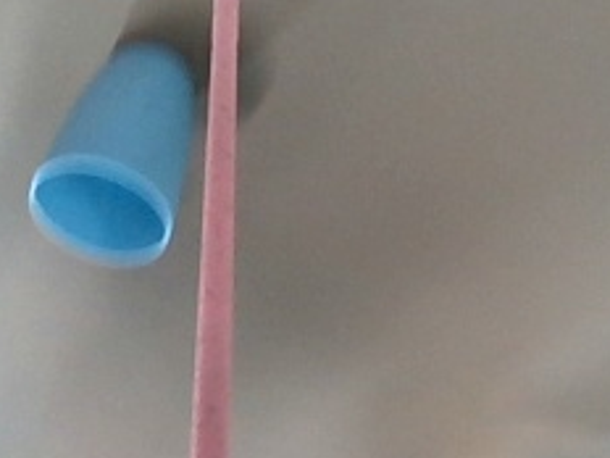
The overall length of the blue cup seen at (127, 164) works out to 4.9 in.
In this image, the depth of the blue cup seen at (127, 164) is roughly 20.7 in.
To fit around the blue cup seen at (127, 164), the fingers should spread 2.7 in.
